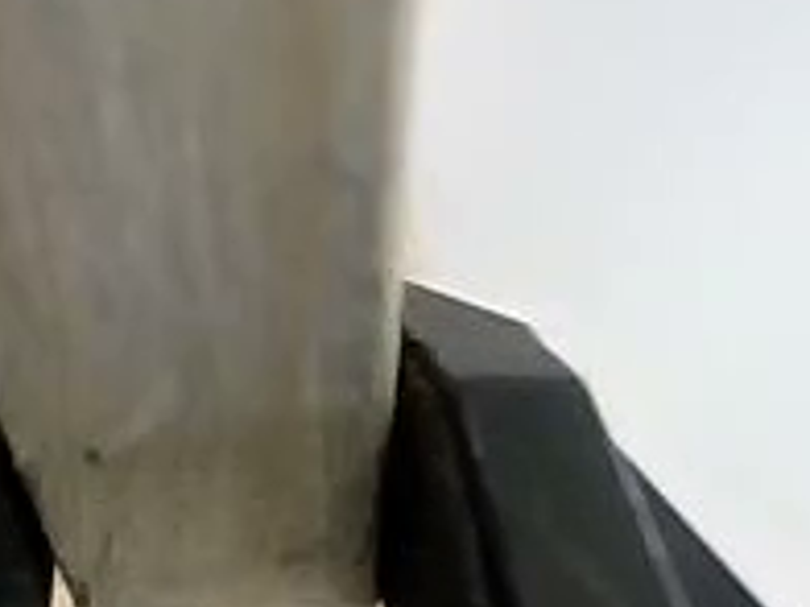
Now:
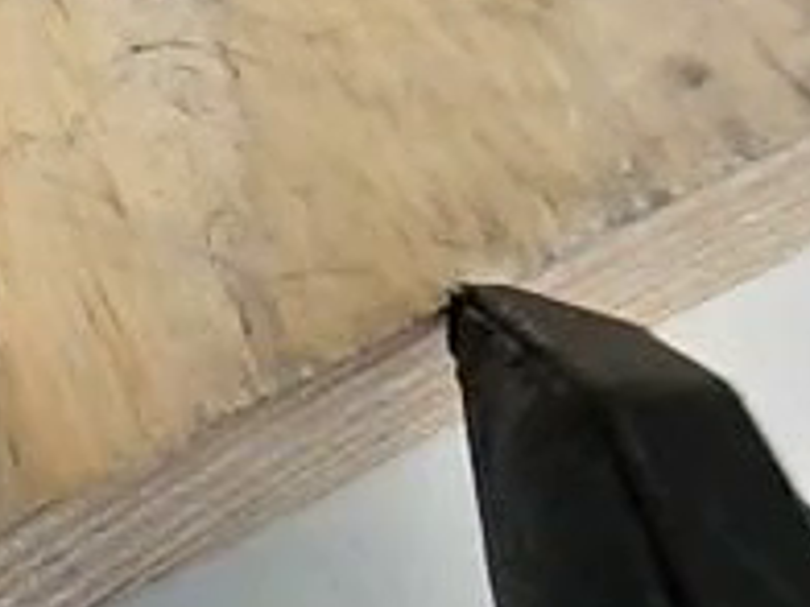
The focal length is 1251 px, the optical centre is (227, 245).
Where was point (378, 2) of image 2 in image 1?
hidden
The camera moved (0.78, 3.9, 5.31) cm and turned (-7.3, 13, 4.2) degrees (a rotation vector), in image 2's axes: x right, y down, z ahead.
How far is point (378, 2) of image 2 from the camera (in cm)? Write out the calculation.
Match in image 1: hidden, so can't triangulate
Depth by eye ≈ 11.3 cm
